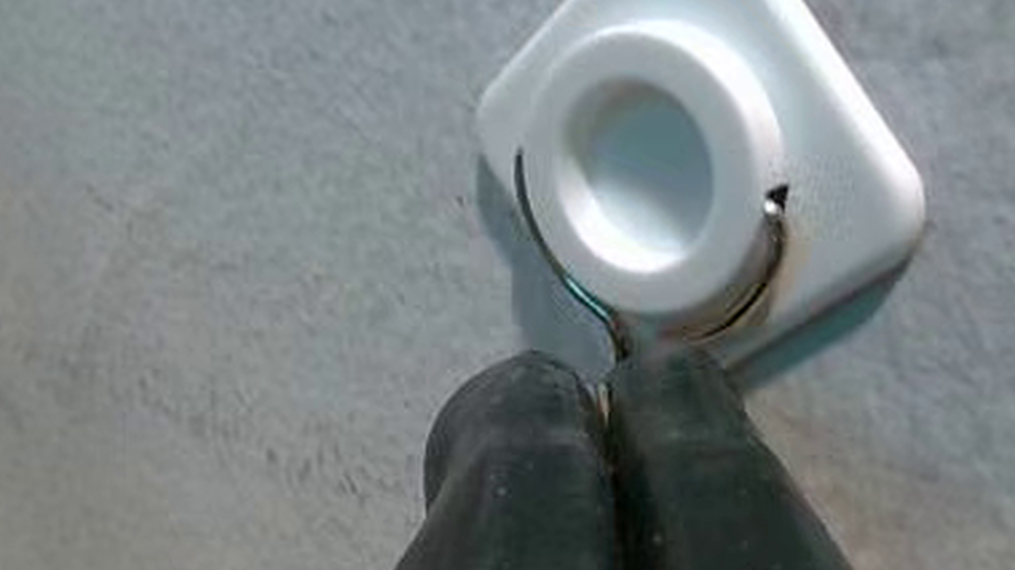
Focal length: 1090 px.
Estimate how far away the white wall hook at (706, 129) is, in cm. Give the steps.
True span: about 3.6 cm
Opposite edges: (540, 240), (832, 46)
Span in pixels = sqrt((832 - 540)^2 + (240 - 46)^2) = 351 px
Depth = focal length * true span / span in pixels = 1090 * 3.6 / 351 = 11.2 cm
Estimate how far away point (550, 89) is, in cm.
11.2
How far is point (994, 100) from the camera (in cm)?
9.2
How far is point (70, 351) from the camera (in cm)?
23.6
